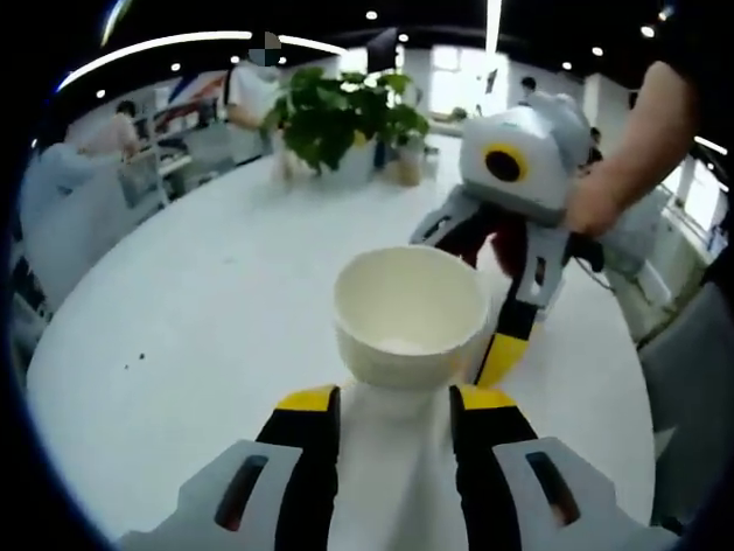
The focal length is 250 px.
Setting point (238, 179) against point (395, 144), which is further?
point (238, 179)

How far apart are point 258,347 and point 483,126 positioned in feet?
0.83

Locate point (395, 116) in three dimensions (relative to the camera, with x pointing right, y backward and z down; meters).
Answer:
(0.053, -0.453, -0.343)

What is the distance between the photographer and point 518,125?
0.327 ft

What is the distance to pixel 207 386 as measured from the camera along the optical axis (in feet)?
0.59

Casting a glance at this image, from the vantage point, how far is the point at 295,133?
0.46m

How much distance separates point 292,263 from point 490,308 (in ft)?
0.83

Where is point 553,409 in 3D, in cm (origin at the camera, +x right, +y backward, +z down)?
(15.9, -14.6, 11.6)

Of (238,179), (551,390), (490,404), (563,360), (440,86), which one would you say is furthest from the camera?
(440,86)

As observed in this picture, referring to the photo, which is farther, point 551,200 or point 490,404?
point 551,200

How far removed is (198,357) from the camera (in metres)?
0.20

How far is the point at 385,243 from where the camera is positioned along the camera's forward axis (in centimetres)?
35.3

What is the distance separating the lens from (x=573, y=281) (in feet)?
0.90

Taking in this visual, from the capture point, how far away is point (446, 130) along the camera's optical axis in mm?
2516

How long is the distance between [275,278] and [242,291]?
4.7 centimetres

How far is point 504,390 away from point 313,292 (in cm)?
22.1

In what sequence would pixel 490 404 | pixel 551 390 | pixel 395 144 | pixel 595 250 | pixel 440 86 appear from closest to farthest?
pixel 490 404, pixel 595 250, pixel 551 390, pixel 395 144, pixel 440 86

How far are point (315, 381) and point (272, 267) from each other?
0.18 meters

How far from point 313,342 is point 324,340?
0.01m

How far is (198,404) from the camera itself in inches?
6.47

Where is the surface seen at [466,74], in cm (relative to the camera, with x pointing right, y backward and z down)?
(179.4, -333.3, -393.7)

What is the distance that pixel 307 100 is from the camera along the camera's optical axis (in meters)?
0.39

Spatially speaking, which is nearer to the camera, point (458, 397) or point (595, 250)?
point (458, 397)
